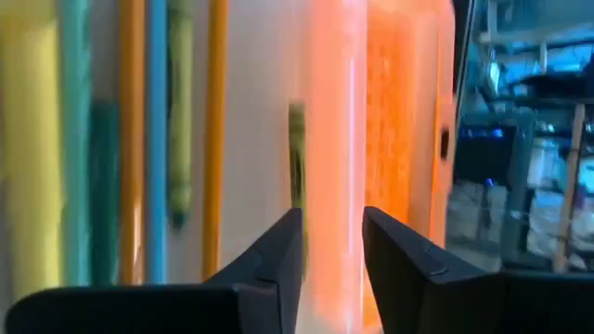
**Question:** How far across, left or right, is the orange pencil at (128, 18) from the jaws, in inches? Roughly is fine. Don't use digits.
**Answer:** Three inches left

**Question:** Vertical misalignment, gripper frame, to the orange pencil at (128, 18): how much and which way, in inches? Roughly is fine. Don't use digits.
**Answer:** Three inches up

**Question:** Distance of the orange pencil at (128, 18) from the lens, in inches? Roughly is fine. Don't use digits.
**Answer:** Four inches

